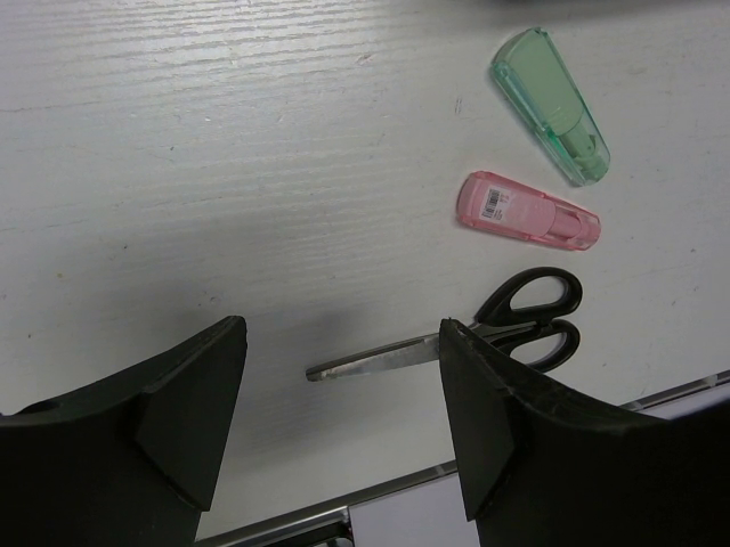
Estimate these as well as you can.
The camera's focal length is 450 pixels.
Operator: What is the range offset of the black-handled scissors at (x=519, y=318) behind the white table at (x=229, y=137)? I need it in mm. Roughly is fine.
Robot: Around 61 mm.
Operator: Tell me the distance from the viewpoint to the spot at pixel (x=292, y=418). I need it in mm. Roughly is fine.
Robot: Around 231 mm.
Operator: What's the distance from my viewpoint to the spot at pixel (x=285, y=468)? I need it in mm. Roughly is fine.
Robot: Around 239 mm.
Operator: Estimate depth: the spot at pixel (x=398, y=509). I need it in mm. Roughly is fine.
Robot: Around 267 mm.
Operator: Depth-wise, how much farther is the spot at pixel (x=397, y=422) than the spot at pixel (x=110, y=203)? I need it in mm. Roughly is fine.
Robot: Around 73 mm.
Operator: Tell me how far into the scene the spot at pixel (x=511, y=115) sits, measured from the camera. I need it in mm. Roughly is fine.
Robot: Around 214 mm.
Operator: how far away is the spot at pixel (x=387, y=277) from the camera in this shot
I need it in mm. Roughly is fine.
Robot: Around 221 mm.
